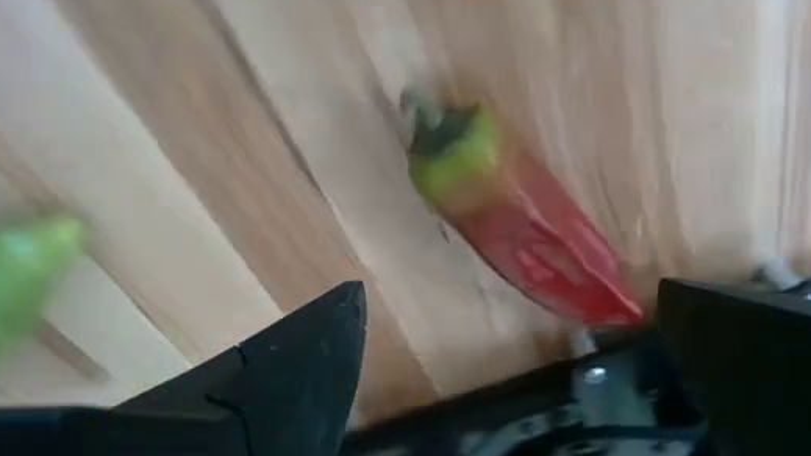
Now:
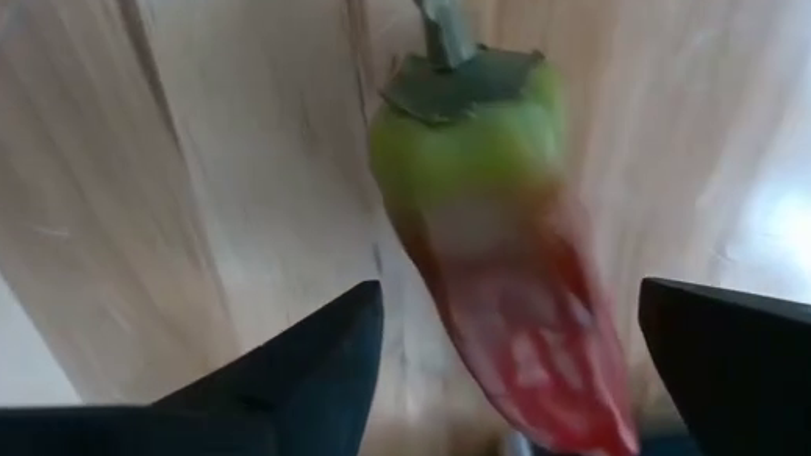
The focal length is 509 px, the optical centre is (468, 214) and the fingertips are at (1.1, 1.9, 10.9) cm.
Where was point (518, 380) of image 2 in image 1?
[535, 278]
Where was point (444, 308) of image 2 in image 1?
[480, 252]
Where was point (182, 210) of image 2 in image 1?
[337, 234]
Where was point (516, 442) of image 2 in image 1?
[579, 333]
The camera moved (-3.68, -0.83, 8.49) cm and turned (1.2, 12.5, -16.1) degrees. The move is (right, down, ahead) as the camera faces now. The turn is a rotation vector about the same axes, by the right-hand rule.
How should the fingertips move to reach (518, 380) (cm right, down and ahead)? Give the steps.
In image 1: (535, 278)
Lens distortion: small
With the camera's turn undone = (535, 278) rotated by (-1.2, -12.5, 16.1) degrees = (403, 289)
Disparity in x = 403 - 518 = -115 px
Pixels from centre = 403 - 468 = -65 px
Depth = (focal length * move right - pixels from centre * move ahead) / disparity = (509 * (-3.68) - (-65) * 8.49) / (-115) = (-1873.12 - (-551.85)) / (-115) = -1321.27 / (-115) = 11.5 cm
Right of the camera = (x - centre x) * depth / focal length = (518 - 468) * 11.5 / 509 = 1.1 cm
Down from the camera = (y - centre y) * depth / focal length = (380 - 214) * 11.5 / 509 = 3.8 cm
From the fingertips = (right, down, depth) - fingertips = (1.1, 3.8, 11.5) - (1.1, 1.9, 10.9) = (0.0, 1.9, 0.6) cm
Between the fingers? no
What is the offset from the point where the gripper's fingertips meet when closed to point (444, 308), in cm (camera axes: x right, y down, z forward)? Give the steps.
In image 1: (480, 252)
Lens distortion: small
With the camera's turn undone = (480, 252) rotated by (-1.2, -12.5, 16.1) degrees = (356, 250)
Disparity in x = 356 - 444 = -88 px
Pixels from centre = 356 - 468 = -112 px
Depth = (focal length * move right - pixels from centre * move ahead) / disparity = (509 * (-3.68) - (-112) * 8.49) / (-88) = (-1873.12 - (-950.88)) / (-88) = -922.24 / (-88) = 10.5 cm
Right of the camera = (x - centre x) * depth / focal length = (444 - 468) * 10.5 / 509 = -0.5 cm
Down from the camera = (y - centre y) * depth / focal length = (308 - 214) * 10.5 / 509 = 1.9 cm
From the fingertips = (right, down, depth) - fingertips = (-0.5, 1.9, 10.5) - (1.1, 1.9, 10.9) = (-1.6, 0.0, -0.4) cm
Between the fingers? yes
